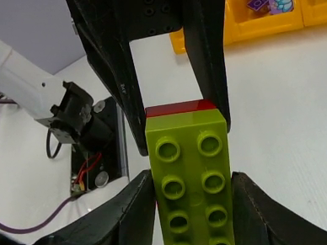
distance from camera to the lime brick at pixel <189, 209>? 5.4 inches
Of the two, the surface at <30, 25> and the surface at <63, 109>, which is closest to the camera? the surface at <63, 109>
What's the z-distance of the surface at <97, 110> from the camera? 27.7 inches
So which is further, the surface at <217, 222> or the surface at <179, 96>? the surface at <179, 96>
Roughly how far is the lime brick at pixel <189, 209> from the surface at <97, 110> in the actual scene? 23.2 inches
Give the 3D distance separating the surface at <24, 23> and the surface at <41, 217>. 16.7 inches
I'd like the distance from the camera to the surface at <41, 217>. 25.4 inches
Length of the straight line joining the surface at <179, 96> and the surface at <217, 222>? 19.1 inches
